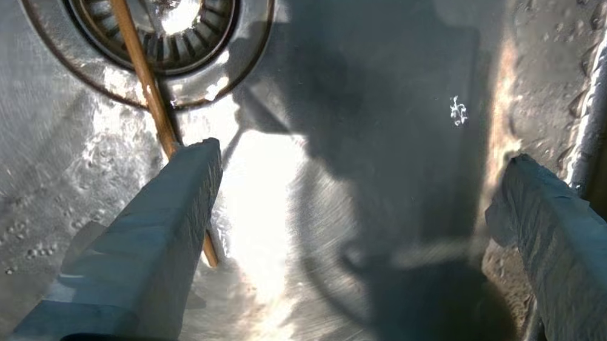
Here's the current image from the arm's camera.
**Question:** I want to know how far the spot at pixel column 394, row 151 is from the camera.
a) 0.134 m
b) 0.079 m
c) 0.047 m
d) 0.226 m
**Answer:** d

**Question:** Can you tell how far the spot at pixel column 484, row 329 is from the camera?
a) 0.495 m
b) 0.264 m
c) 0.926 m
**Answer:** b

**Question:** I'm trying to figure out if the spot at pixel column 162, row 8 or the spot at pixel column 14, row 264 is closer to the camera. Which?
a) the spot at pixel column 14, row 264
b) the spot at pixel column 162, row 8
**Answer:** b

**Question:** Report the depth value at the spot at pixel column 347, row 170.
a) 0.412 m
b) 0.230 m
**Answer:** b

